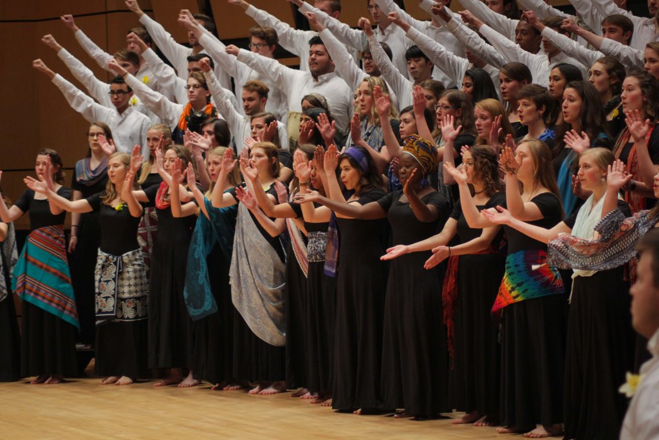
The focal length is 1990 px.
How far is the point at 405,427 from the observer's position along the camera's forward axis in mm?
9094

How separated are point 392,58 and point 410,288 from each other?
4002 mm

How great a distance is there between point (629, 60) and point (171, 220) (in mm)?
3265

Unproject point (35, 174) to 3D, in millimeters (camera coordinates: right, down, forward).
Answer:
(-2683, -411, 18156)

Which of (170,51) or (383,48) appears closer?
(383,48)

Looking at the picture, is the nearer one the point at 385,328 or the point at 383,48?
the point at 385,328

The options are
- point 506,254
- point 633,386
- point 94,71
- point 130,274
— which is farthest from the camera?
point 94,71

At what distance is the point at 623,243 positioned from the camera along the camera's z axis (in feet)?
25.3

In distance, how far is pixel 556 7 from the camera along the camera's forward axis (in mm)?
13375

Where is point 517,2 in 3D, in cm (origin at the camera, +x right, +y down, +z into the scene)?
(131, -151, 1381)

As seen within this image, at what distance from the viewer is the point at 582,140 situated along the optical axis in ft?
28.0

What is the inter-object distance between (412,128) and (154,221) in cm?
267

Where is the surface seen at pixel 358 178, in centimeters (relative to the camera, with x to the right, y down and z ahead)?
(15, -21, 1009)

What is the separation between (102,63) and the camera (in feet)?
52.9

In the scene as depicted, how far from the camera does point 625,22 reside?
10500 mm

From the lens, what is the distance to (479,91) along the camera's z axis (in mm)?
10766

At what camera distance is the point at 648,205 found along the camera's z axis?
28.3 feet

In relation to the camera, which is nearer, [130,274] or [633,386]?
[633,386]

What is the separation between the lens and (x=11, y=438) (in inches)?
356

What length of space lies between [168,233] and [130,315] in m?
0.63

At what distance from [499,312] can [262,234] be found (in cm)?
286

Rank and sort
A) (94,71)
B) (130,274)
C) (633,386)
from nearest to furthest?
1. (633,386)
2. (130,274)
3. (94,71)

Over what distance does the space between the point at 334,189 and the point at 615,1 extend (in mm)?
2639
